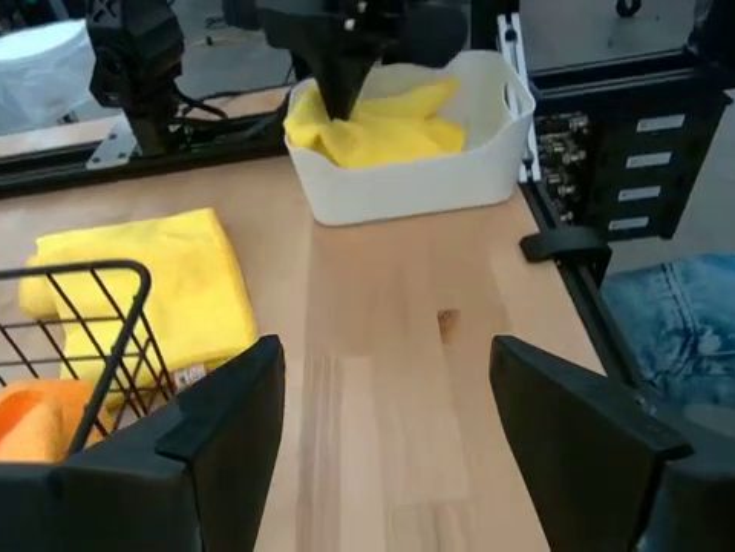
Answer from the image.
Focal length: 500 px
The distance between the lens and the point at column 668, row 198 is 24 in.
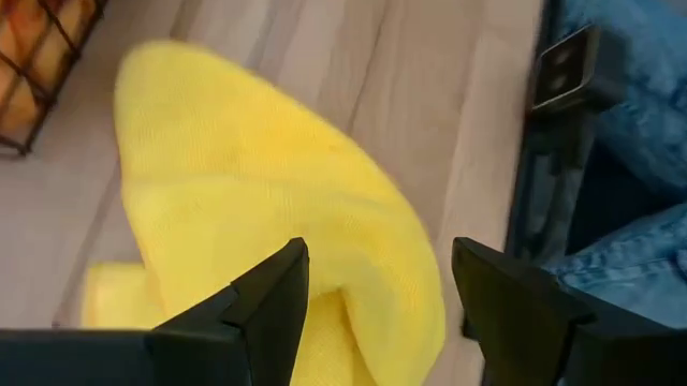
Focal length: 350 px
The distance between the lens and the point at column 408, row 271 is 8 in.
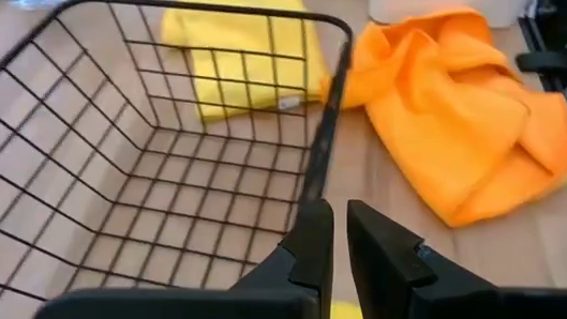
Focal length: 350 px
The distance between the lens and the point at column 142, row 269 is 11 in.
